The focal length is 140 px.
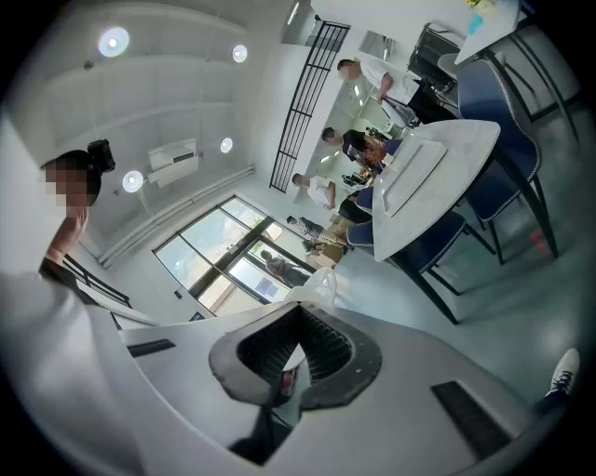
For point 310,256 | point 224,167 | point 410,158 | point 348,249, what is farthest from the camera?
point 224,167

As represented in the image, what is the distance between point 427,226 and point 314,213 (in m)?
5.028

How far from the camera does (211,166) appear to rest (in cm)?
420.1

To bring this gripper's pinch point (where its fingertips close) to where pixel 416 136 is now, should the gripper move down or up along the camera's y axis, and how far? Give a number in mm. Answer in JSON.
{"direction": "up", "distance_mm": 711}

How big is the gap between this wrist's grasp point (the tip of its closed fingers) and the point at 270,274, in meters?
3.783

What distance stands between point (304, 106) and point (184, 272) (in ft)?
18.334

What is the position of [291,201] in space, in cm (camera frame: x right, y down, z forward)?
(-33.0, -124.3, 530.4)

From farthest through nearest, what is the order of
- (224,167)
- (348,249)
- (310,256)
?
(224,167), (310,256), (348,249)

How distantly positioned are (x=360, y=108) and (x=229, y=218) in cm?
641.6

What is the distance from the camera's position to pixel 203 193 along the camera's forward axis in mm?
3870

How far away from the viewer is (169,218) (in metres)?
3.182

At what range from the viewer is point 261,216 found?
185.75 inches

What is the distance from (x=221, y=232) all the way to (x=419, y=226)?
4.435 m

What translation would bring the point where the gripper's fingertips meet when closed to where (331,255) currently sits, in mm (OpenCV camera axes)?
(827, 511, 3494)

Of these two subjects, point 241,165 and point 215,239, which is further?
point 241,165

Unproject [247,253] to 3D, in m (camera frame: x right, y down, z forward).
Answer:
(-1.473, 0.556, 3.807)

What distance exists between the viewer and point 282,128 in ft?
12.714

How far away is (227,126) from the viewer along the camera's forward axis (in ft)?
12.115

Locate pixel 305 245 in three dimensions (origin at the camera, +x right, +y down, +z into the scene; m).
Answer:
(0.181, 0.353, 4.023)

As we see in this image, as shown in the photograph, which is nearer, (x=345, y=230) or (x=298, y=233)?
(x=345, y=230)

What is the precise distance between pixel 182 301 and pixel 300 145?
209.65 inches

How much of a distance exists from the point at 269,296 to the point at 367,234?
3207mm

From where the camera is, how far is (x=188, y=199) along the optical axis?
3.433 meters

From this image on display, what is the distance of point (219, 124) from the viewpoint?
339.9 centimetres

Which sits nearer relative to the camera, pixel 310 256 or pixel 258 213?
pixel 310 256

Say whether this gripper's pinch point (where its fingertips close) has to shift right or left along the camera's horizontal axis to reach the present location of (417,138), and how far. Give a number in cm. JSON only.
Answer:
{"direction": "right", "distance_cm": 76.0}

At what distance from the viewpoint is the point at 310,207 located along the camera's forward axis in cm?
539.9
